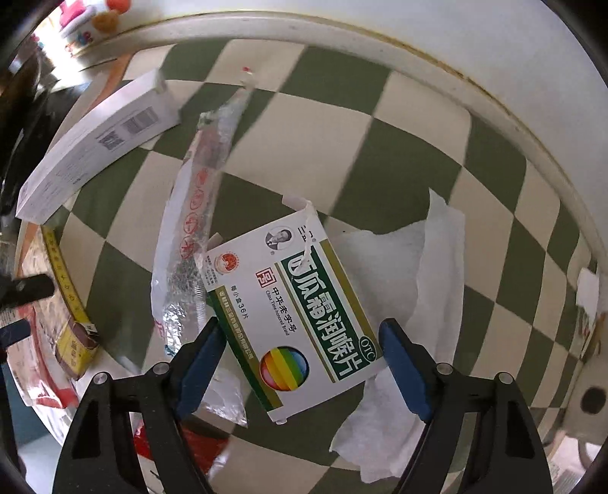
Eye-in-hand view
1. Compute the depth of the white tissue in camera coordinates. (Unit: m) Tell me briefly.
0.12 m.
